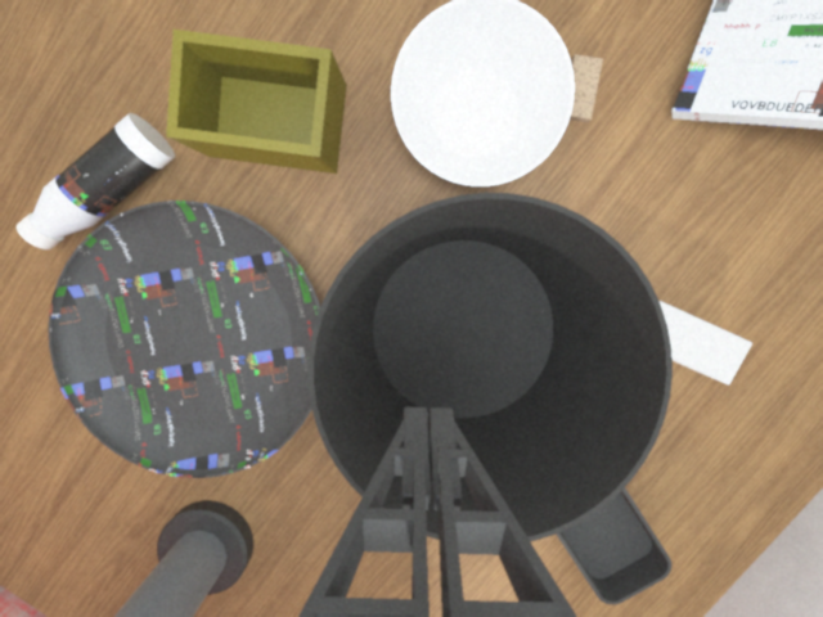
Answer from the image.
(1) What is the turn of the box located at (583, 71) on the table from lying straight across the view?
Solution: 81°
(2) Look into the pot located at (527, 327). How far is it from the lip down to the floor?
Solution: 16.0 cm
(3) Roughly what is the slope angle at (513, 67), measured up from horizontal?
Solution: 55°
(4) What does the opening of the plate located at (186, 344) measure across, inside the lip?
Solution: 25.1 cm
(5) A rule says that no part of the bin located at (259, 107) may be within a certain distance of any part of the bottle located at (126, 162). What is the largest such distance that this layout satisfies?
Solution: 2.5 cm
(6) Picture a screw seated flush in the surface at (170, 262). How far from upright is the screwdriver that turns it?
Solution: 0°
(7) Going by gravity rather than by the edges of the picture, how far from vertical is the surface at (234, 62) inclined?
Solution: 0°
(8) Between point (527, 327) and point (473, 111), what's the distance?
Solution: 20.1 cm
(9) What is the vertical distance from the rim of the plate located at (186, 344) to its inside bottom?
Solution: 2.0 cm
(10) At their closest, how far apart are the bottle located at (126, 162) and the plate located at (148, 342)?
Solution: 0.8 cm
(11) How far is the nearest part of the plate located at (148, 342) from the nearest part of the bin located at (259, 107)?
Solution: 4.3 cm
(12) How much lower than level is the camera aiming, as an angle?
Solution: 83°
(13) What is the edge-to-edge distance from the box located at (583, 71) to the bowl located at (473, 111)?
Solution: 2.4 cm
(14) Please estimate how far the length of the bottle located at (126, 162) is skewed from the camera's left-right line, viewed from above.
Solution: 37°
